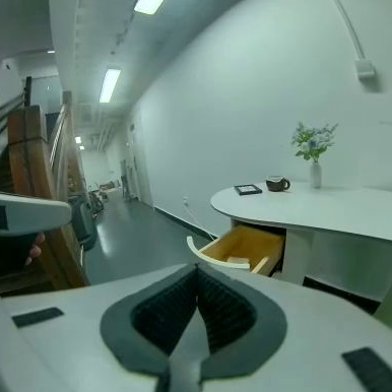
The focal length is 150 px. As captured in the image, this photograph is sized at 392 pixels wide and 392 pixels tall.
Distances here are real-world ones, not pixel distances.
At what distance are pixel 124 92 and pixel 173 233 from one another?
2.907m

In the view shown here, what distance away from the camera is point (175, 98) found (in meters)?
1.580

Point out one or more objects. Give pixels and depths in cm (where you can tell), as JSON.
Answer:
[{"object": "drawer", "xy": [246, 247], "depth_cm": 67.4}, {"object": "desk", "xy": [381, 212]}]

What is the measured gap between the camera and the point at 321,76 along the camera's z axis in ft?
1.746

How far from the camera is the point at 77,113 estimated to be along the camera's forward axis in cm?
265.8

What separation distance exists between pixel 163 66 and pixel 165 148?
1.122m

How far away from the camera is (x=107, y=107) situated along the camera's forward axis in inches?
111.61

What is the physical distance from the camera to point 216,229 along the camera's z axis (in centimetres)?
158.6

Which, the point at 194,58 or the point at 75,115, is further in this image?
the point at 75,115

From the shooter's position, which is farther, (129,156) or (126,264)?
(129,156)

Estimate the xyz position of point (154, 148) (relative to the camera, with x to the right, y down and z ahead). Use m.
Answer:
(-0.682, -0.759, 2.350)

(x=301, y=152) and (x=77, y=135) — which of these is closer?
(x=301, y=152)

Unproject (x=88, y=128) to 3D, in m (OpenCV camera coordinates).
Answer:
(-3.127, -1.916, 3.637)

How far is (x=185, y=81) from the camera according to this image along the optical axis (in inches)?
53.94

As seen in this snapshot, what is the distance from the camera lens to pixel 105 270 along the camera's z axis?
1317 mm

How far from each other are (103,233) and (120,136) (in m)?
3.097

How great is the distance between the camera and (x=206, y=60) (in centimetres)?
107.9

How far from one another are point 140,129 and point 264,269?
2.937 m
